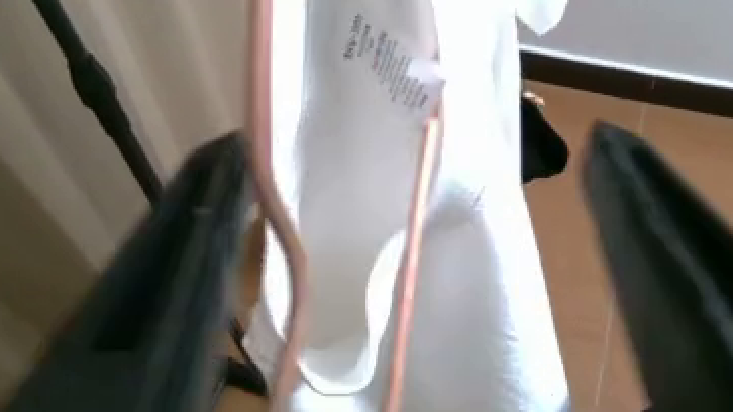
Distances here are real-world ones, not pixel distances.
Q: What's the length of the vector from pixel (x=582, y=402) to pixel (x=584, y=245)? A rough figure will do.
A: 34 centimetres.
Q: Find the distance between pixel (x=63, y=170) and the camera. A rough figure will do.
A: 95 centimetres.
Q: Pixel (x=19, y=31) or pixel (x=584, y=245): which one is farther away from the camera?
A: Pixel (x=584, y=245).
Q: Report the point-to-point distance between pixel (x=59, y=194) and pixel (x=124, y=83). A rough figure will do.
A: 19 centimetres.
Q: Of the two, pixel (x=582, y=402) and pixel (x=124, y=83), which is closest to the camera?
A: Pixel (x=124, y=83).
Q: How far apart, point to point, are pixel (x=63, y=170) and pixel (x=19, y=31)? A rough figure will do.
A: 22 centimetres.
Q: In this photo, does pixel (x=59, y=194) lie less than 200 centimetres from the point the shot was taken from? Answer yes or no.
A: Yes.
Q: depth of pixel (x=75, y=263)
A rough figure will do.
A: 103 centimetres.
